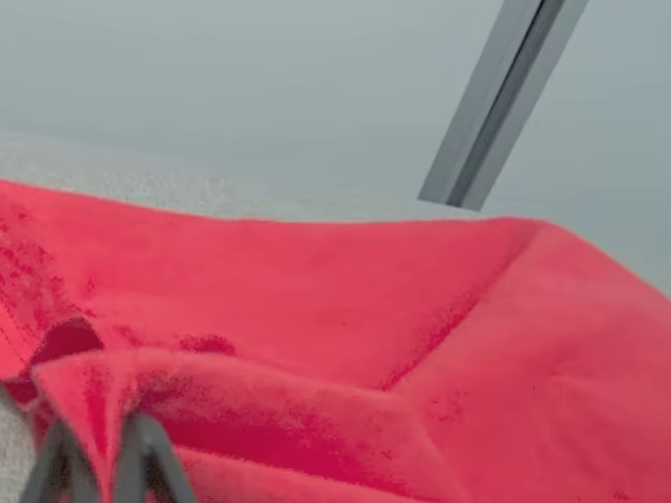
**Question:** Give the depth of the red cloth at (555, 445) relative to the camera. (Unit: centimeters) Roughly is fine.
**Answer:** Around 22 centimeters.

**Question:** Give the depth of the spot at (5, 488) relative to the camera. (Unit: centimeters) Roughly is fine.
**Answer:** Around 18 centimeters.

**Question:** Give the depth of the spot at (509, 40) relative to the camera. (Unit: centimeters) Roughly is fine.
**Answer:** Around 73 centimeters.

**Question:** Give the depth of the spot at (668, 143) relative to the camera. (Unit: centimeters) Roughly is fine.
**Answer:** Around 82 centimeters.

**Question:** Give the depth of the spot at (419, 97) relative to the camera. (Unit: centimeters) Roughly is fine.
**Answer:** Around 74 centimeters.

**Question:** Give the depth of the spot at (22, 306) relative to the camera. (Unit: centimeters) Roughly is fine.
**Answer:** Around 23 centimeters.

